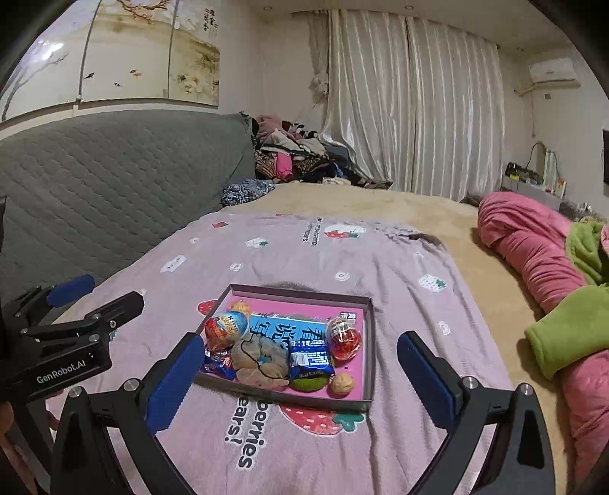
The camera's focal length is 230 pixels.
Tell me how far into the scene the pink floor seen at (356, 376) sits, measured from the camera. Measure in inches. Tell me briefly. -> The pink floor seen at (356, 376) has a depth from the camera of 12.9 inches.
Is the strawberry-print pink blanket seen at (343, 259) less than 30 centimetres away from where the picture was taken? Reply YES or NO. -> NO
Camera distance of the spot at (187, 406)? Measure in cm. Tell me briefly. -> From the lens, the spot at (187, 406) is about 27.8 centimetres away.
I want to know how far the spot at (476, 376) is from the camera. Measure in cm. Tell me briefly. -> The estimated depth of the spot at (476, 376) from the camera is 28.1 centimetres.
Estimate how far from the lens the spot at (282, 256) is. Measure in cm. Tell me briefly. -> The spot at (282, 256) appears at a camera distance of 64.7 centimetres.
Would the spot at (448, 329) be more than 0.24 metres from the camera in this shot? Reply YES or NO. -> YES
